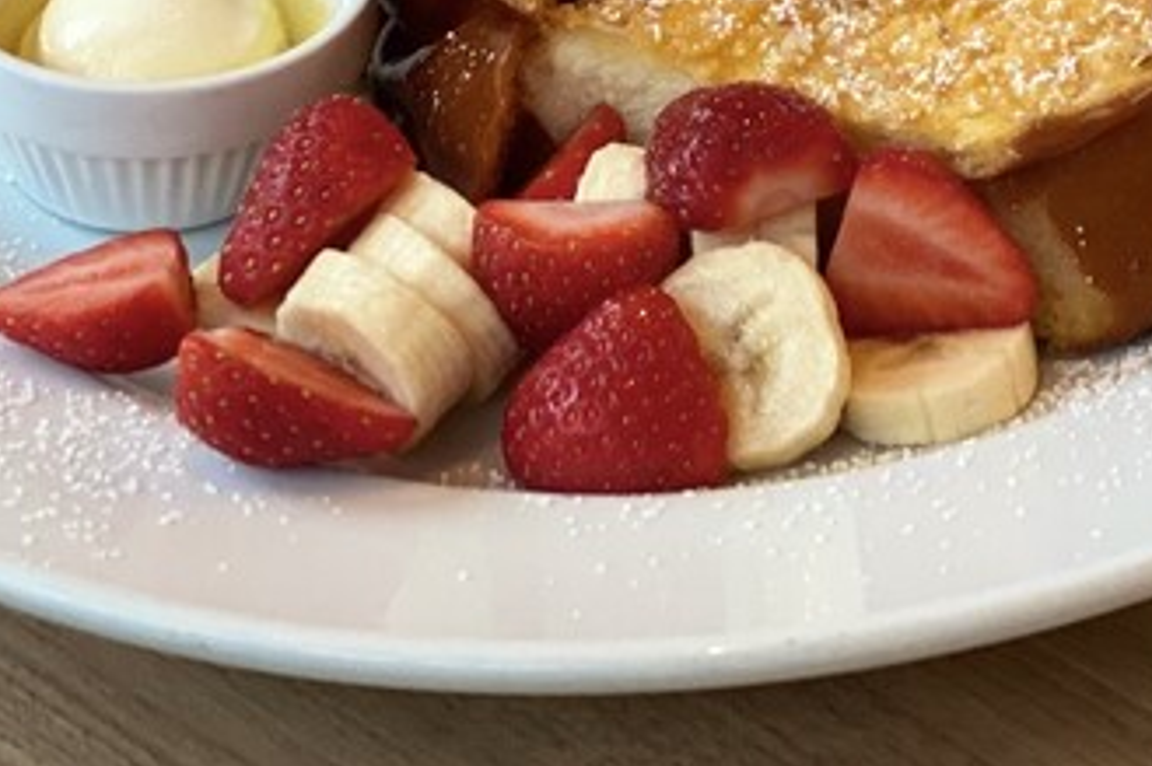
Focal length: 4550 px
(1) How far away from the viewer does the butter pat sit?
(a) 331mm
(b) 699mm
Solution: b
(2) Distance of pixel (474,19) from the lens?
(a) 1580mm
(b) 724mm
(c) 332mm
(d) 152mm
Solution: b
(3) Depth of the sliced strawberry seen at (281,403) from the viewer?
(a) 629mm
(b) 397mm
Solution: a
